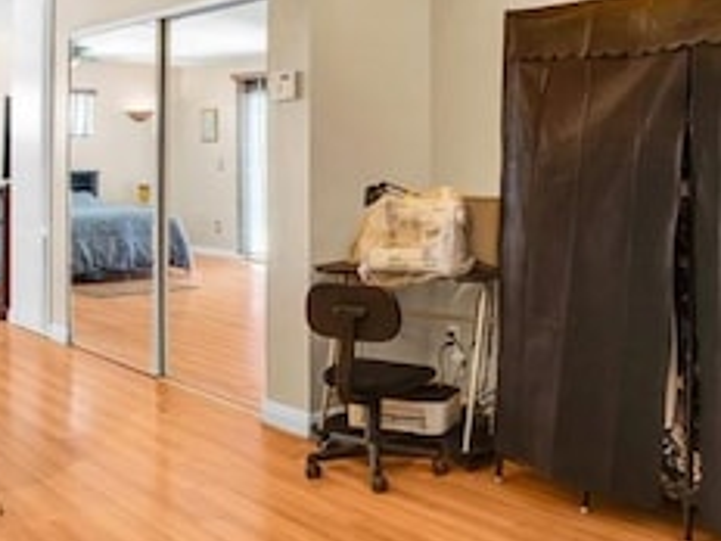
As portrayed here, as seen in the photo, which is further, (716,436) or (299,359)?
(299,359)

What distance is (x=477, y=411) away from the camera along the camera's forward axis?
4190mm

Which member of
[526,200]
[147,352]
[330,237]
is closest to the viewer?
[526,200]

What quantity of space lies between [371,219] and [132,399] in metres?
1.93

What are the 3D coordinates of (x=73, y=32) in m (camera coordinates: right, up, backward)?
(-2.01, 1.71, -6.58)

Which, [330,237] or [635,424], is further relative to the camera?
[330,237]

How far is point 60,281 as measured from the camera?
268 inches

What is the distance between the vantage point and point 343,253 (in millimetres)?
4583

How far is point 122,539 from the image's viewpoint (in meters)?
3.39

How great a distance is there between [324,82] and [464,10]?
2.66 feet

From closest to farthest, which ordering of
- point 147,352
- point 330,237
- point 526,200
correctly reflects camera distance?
point 526,200
point 330,237
point 147,352

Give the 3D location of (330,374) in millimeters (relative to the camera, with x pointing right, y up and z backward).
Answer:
(-108, -438, -4068)

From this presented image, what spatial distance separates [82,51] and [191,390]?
298cm

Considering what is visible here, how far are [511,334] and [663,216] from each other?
849mm

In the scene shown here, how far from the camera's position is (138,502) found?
375 cm

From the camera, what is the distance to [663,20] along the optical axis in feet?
9.94

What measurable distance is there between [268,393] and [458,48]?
1998mm

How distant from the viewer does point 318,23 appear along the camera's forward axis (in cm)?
434

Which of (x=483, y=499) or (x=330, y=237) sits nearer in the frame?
(x=483, y=499)

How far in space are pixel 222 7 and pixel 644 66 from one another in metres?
2.89

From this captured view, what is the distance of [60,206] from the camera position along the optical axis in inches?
264

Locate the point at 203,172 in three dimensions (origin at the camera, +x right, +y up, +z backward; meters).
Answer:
(-1.86, 1.23, -11.33)

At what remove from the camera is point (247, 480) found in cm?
395
